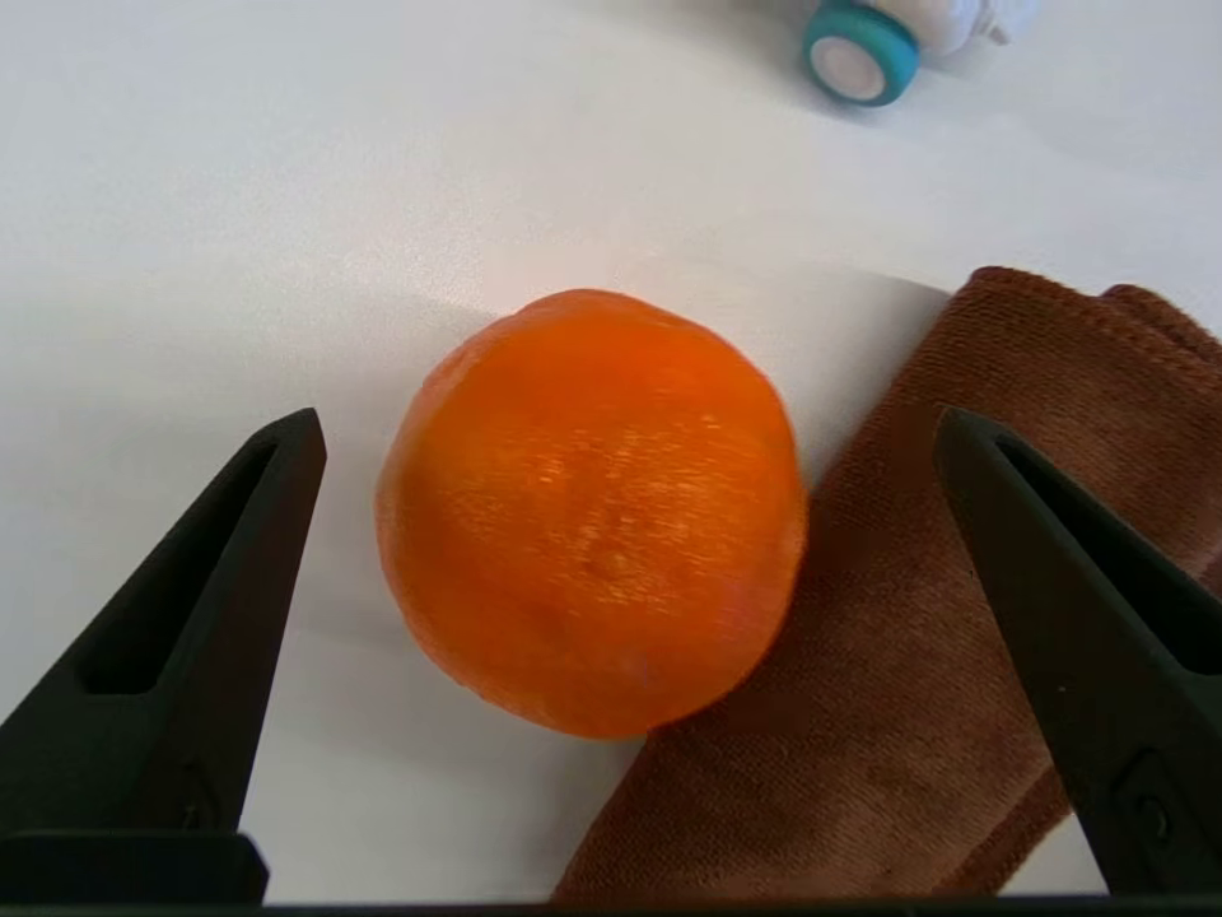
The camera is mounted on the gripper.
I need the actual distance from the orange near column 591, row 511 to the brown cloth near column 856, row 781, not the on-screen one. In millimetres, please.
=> 88 mm
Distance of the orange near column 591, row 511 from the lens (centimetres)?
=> 11.3 cm
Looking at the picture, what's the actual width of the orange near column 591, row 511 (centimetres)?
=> 6.5 cm
